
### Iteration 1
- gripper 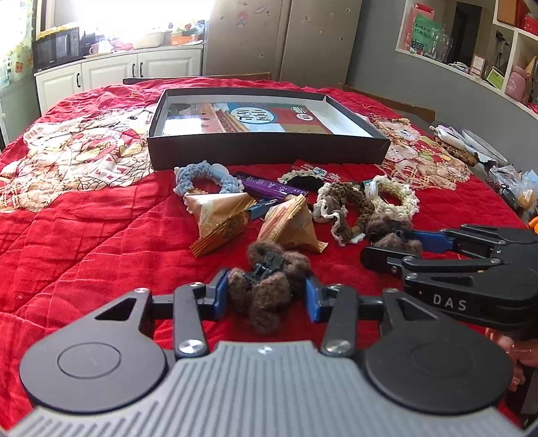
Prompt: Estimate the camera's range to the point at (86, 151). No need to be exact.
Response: About 27 centimetres

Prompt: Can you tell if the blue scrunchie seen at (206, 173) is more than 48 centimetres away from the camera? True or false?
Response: False


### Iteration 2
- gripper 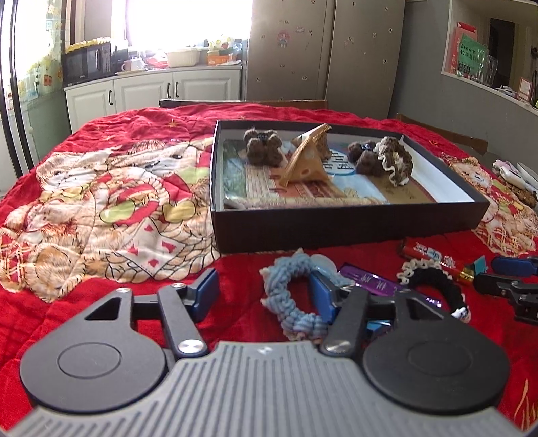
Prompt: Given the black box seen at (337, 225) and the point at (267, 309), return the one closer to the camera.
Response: The point at (267, 309)


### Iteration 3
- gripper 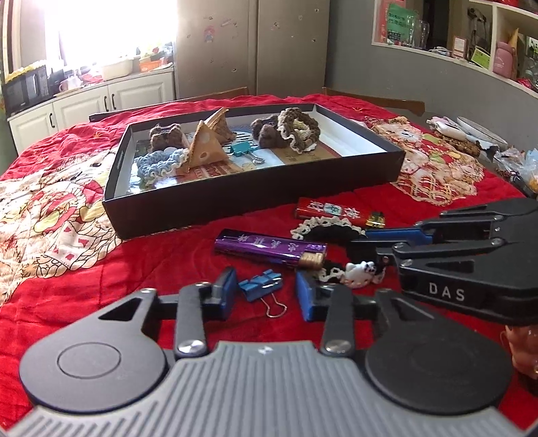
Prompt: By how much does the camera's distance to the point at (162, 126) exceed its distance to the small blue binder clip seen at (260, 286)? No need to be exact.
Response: About 18 centimetres

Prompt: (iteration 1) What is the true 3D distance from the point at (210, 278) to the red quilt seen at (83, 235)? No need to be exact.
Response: About 12 centimetres

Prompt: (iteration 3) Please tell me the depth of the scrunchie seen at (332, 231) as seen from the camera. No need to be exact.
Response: About 19 centimetres

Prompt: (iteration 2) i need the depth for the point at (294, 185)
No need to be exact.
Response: About 27 centimetres

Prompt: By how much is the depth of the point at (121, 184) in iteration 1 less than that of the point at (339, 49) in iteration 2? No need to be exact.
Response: 89 centimetres

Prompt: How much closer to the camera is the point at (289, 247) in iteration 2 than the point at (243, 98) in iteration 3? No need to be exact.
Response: 36 centimetres

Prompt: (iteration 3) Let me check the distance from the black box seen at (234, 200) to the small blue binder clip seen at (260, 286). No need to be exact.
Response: About 8 centimetres

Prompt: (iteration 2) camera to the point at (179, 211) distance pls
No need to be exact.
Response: About 23 centimetres

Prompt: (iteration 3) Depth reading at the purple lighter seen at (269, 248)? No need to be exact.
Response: About 17 centimetres

